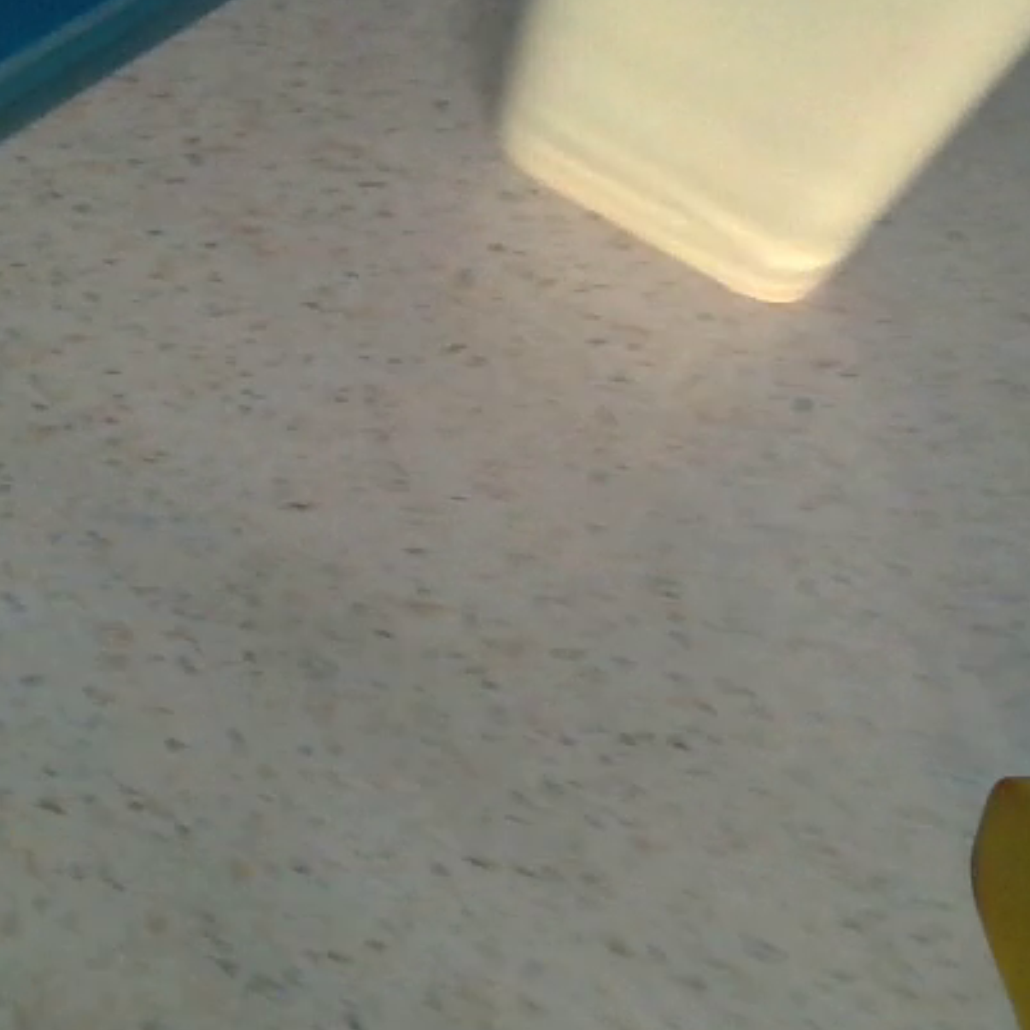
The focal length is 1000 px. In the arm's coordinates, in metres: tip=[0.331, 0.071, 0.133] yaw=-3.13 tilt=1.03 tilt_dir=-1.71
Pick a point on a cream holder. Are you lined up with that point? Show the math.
Cream holder: at (795, 57)
Where the gripper would land if lowered vertically: (329, 951)
Error right in the image ≈ 0.089 m
Error up in the image ≈ 0.192 m
Image right, in the arm's axes = (cos(yaw), sin(yaw)) = (cos(-3.13), sin(-3.13)) = (-1.000, -0.012)
Image up, in the arm's axes = (-sin(yaw), cos(yaw)) = (0.012, -1.000)
Move = error right · image right + error up · image up = 0.089 · (-1.000, -0.012) + 0.192 · (0.012, -1.000) = (-0.087, -0.193) m
New position = tip + move = (0.331, 0.071) + (-0.087, -0.193) = (0.244, -0.122) m
Distance to move = √((-0.087)² + (-0.193)²) = 0.212 m
Lined up (within 0.02 m)? 0.212 ≥ 0.02, so no
